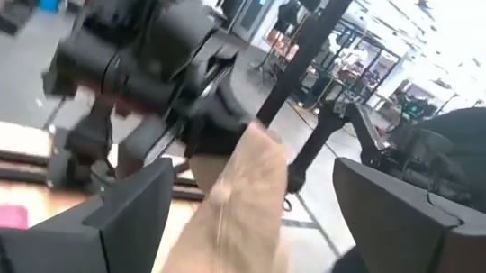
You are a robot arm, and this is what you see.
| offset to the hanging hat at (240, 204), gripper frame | 3 millimeters left, 65 millimeters down and 70 millimeters forward. |
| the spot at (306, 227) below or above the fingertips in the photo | Below. |
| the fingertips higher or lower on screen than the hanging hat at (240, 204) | Higher. |
